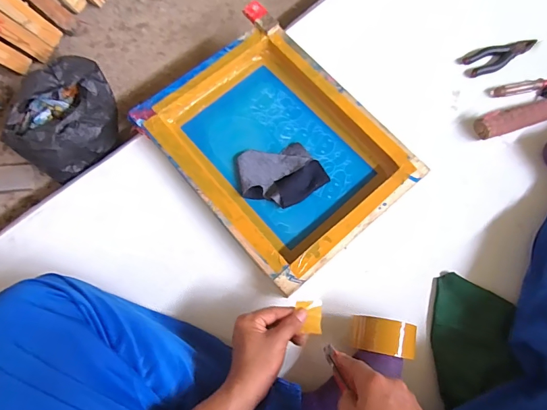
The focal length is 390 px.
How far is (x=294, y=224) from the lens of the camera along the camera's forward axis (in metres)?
0.658

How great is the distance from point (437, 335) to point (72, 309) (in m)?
0.510

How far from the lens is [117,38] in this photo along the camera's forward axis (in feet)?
2.766

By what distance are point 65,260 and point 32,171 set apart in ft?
0.683

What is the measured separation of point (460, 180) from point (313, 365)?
39.7 cm

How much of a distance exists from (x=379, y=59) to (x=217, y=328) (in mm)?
577

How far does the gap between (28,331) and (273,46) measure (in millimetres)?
585

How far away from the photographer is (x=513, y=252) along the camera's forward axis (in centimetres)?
61.6

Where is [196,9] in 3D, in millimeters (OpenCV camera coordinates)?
(-171, -433, 862)

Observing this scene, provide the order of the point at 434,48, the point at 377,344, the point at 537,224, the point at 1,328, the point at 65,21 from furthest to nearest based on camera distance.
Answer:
the point at 65,21 > the point at 434,48 > the point at 537,224 > the point at 377,344 > the point at 1,328

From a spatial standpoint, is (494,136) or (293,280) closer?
(293,280)

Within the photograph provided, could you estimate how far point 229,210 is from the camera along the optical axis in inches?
24.60

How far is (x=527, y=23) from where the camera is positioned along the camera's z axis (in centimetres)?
73.8

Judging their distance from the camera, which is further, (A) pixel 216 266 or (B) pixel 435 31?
(B) pixel 435 31

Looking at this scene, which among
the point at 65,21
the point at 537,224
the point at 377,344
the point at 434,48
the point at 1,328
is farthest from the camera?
the point at 65,21

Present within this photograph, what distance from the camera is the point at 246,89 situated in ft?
2.394

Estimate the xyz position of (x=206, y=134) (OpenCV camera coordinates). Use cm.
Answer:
(-12.2, -12.8, 70.7)

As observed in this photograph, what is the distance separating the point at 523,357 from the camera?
0.538 metres

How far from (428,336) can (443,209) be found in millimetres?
212

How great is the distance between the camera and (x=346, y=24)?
771 millimetres

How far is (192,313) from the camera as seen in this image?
0.617m

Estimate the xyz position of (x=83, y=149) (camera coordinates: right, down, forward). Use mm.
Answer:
(-346, -101, 709)

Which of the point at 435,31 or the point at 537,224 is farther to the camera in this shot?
the point at 435,31
